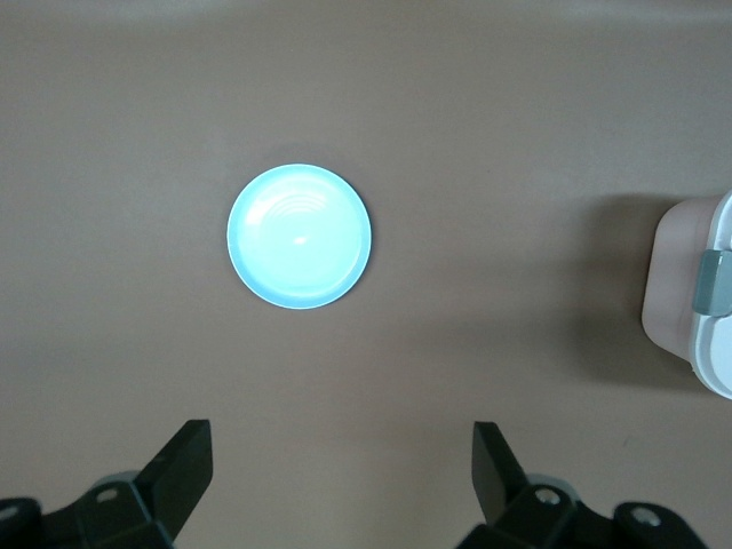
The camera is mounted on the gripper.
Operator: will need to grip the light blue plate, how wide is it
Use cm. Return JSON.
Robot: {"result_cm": 18.6}
